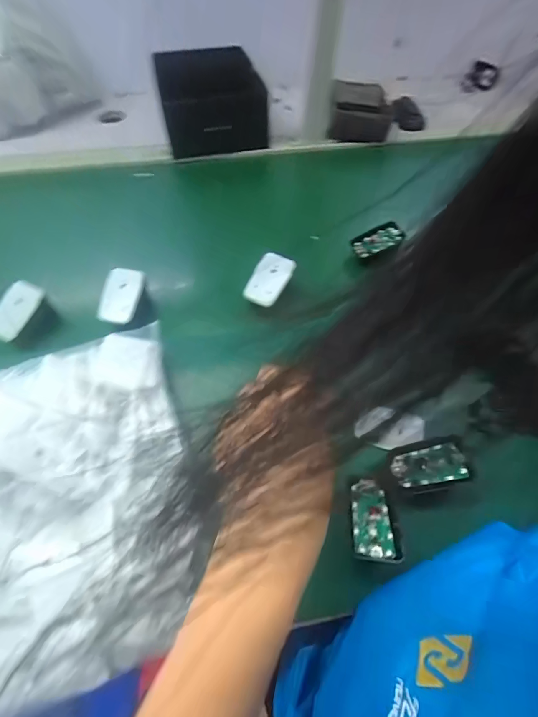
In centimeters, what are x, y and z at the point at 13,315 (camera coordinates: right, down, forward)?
(-29.8, -5.0, 38.8)

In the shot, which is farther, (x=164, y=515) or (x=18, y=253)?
(x=18, y=253)

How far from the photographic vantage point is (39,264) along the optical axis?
654 mm

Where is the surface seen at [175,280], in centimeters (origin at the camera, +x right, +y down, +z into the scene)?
(-19.4, -16.3, 68.9)

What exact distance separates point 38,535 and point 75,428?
84 millimetres

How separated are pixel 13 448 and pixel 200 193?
0.586 metres

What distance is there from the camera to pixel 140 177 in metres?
0.584

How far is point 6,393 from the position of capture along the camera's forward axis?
0.915 ft

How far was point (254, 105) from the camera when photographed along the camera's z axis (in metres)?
0.570

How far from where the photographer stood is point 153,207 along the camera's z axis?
24.35 inches

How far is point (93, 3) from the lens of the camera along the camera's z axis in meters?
0.573

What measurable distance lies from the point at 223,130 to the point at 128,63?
0.881 ft

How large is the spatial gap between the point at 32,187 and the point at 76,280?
0.568 feet

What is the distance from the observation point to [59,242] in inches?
24.68

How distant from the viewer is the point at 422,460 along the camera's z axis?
0.314 metres

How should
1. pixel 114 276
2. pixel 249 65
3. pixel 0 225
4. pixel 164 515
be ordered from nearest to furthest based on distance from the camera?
pixel 164 515
pixel 114 276
pixel 249 65
pixel 0 225

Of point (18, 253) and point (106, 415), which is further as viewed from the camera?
point (18, 253)

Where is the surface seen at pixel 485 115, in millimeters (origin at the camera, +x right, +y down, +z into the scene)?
(535, -600, 819)

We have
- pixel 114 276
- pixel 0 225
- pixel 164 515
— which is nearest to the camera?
pixel 164 515

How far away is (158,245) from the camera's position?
25.92 inches

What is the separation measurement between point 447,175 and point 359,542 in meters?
0.692

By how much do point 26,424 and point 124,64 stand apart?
28.97 inches

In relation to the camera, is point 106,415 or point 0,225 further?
point 0,225
